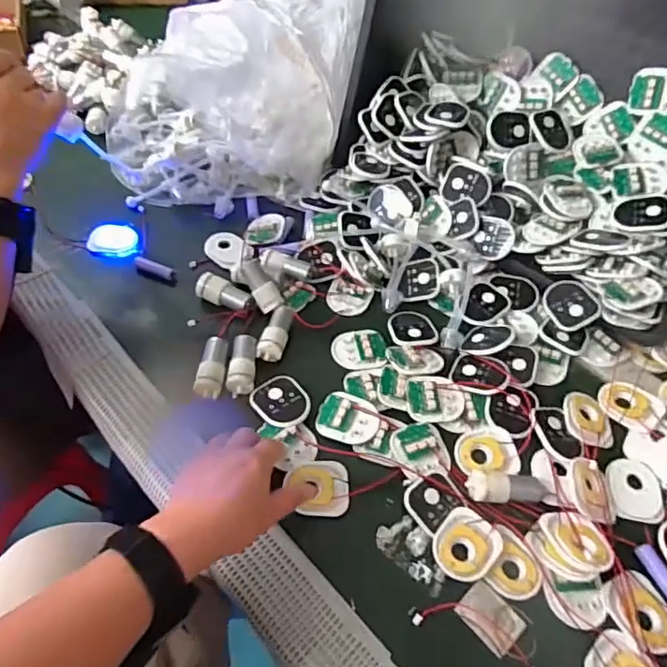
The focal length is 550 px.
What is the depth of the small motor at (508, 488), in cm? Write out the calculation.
Opposite edges: (465, 484), (550, 494)
Real size ≈ 7.7 cm
Apparent size = √((550 - 465)² + (494 - 484)²) = 86 px
Distance = focal length · real size / apparent size = 550 · 7.7 / 86 = 49.2 cm
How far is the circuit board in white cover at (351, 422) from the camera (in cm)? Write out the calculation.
Opposite edges: (318, 408), (378, 431)
Real size ≈ 6.2 cm
Apparent size = √((378 - 318)² + (431 - 408)²) = 64 px
Distance = focal length · real size / apparent size = 550 · 6.2 / 64 = 53.3 cm
